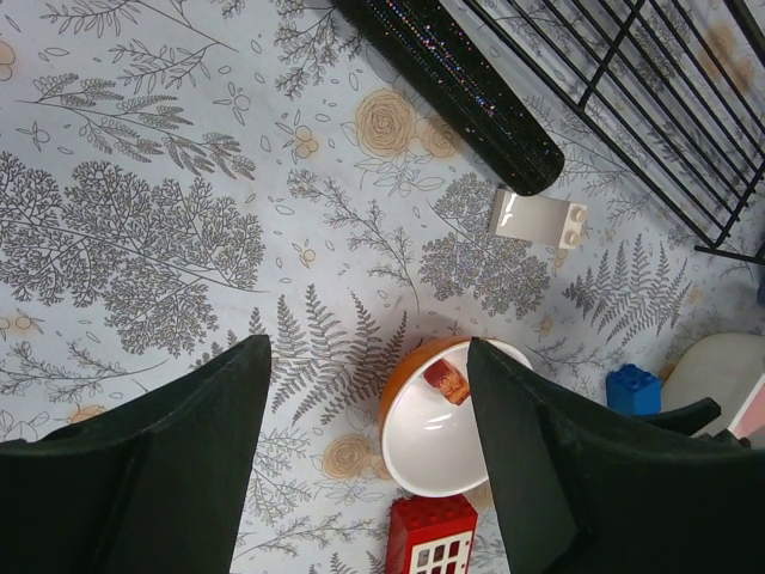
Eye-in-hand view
**Question:** Check the distance from my fingertips to the blue block. (Unit: cm)
**Answer:** 35.7 cm

